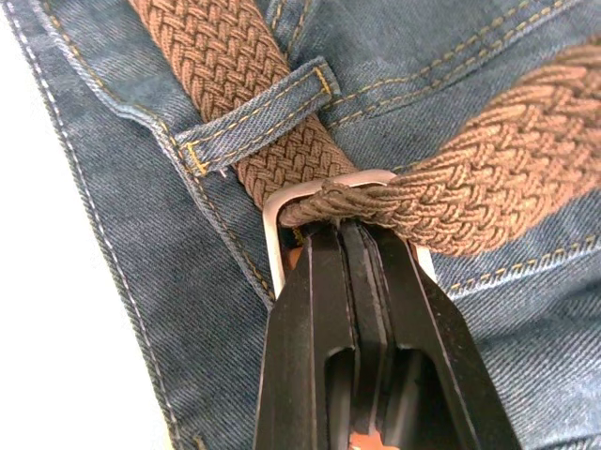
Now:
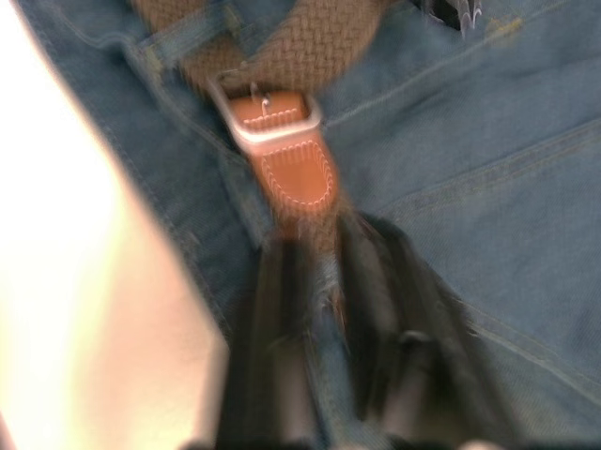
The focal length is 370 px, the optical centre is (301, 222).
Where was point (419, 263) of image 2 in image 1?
on the gripper
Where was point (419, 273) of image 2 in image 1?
on the gripper
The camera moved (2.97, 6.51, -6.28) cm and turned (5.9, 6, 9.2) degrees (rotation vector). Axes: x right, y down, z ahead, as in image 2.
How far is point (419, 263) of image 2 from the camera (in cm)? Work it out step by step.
Match in image 1: it moves with the camera, so can't triangulate
Estimated depth ≈ 7.1 cm
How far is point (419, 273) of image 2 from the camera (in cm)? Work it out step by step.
Match in image 1: it moves with the camera, so can't triangulate
Estimated depth ≈ 6.9 cm
